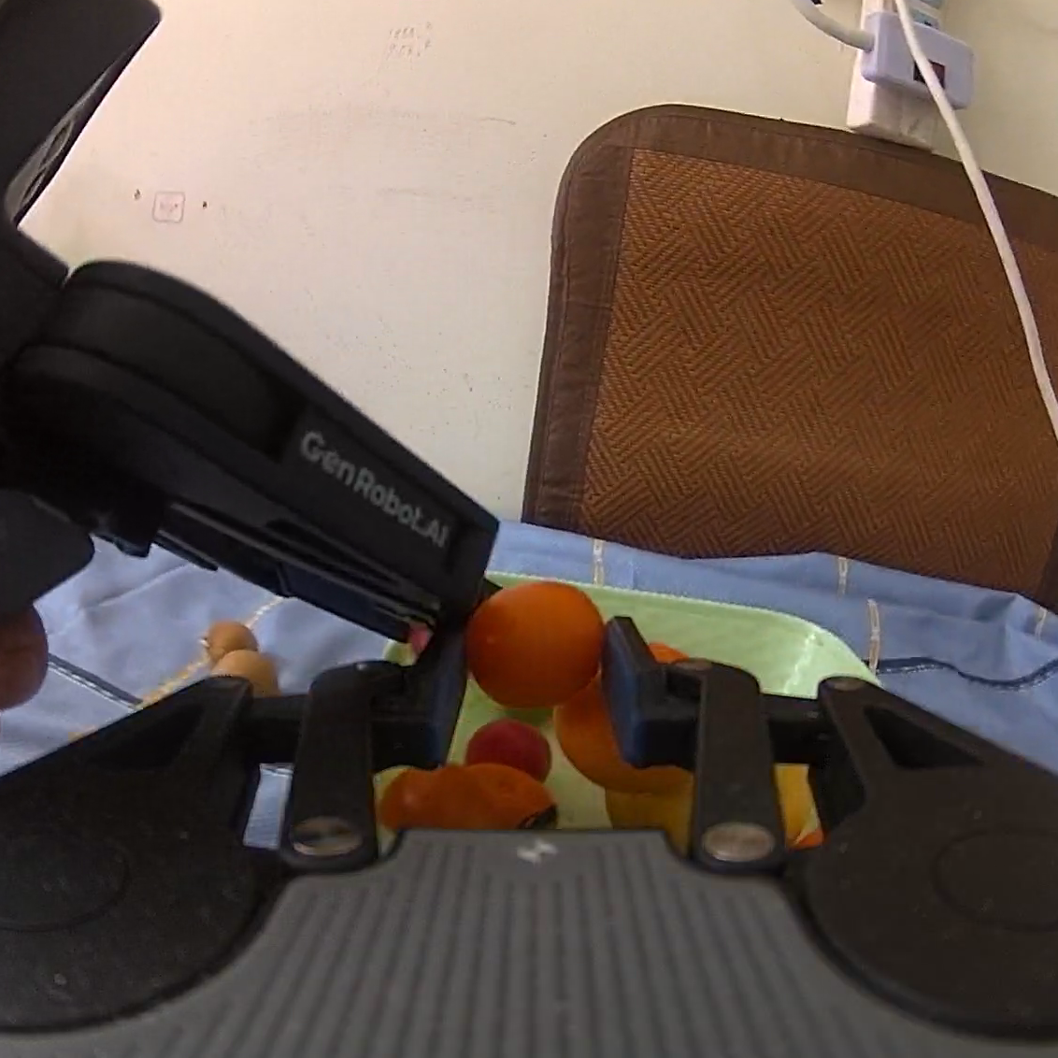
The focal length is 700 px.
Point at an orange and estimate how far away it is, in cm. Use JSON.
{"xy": [534, 641], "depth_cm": 12.9}
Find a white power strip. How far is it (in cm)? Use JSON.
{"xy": [881, 110], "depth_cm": 32.2}
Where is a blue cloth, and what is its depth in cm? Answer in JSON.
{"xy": [991, 663], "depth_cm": 33.9}
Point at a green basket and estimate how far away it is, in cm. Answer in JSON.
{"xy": [782, 650], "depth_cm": 27.9}
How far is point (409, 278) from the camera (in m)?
0.445
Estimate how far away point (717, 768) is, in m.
0.070
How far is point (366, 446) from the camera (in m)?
0.103
